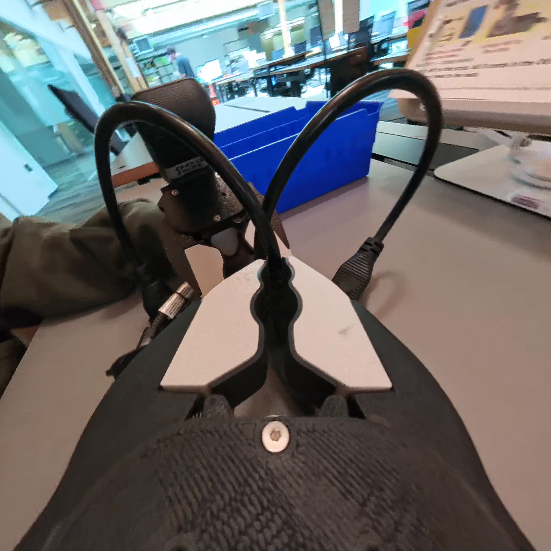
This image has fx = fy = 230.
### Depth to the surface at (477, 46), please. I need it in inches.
about 8.9 inches

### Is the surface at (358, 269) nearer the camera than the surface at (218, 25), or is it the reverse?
the surface at (358, 269)

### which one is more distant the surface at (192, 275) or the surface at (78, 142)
the surface at (78, 142)

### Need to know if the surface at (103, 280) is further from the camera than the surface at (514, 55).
yep

